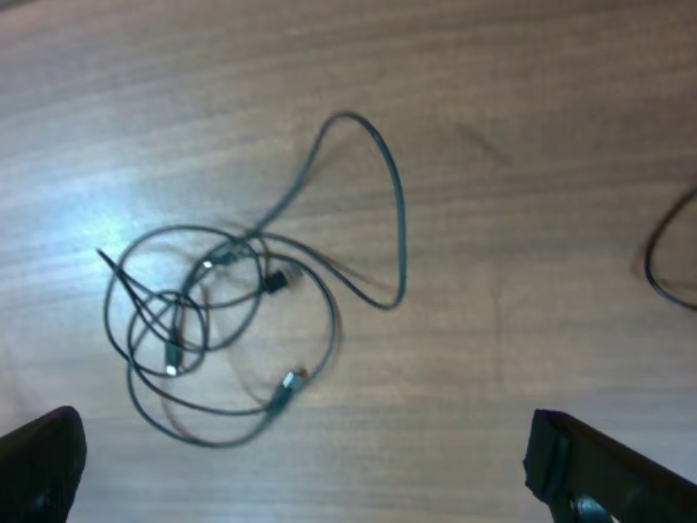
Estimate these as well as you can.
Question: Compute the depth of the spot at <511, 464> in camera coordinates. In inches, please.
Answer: The spot at <511, 464> sits about 14.1 inches away.

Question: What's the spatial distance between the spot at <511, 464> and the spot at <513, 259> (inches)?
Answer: Straight line: 6.0 inches.

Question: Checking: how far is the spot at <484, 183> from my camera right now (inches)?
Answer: Estimated at 13.9 inches.

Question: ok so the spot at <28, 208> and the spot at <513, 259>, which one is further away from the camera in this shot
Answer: The spot at <28, 208> lies farther out.

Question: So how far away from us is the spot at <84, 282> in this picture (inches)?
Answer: About 16.1 inches from the camera.

